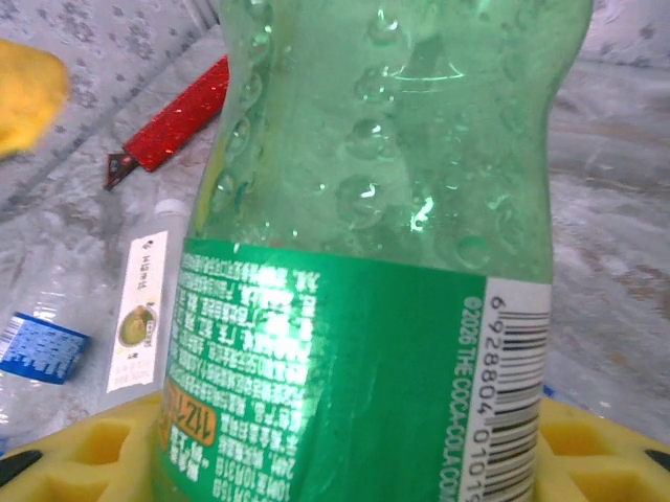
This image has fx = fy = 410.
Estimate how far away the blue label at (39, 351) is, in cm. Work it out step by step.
Physical size ≈ 4.2 cm
Edges: (31, 379), (49, 323)
Apparent size = √((49 − 31)² + (379 − 323)²) = 59 px
Depth = focal length × physical size / apparent size = 410 × 4.2 / 59 = 29.2 cm
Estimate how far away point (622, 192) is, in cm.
29.7
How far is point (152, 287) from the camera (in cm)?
29.3
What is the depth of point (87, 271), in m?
0.408
